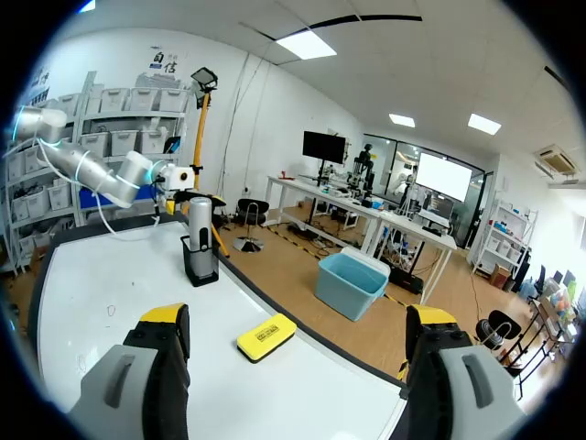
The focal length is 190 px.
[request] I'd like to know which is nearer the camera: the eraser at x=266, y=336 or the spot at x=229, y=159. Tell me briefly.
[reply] The eraser at x=266, y=336 is in front.
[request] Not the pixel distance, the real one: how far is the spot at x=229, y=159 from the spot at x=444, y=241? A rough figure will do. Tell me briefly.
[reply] Straight line: 281cm.
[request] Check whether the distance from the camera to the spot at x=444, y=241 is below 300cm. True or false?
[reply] True.
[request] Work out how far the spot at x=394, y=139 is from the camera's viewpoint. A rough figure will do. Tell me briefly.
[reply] 480cm or so.
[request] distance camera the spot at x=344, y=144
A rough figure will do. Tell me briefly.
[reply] Looks like 213cm.
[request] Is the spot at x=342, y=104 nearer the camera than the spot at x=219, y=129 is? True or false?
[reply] False.
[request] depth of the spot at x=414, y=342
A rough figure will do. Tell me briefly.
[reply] Depth: 6cm.
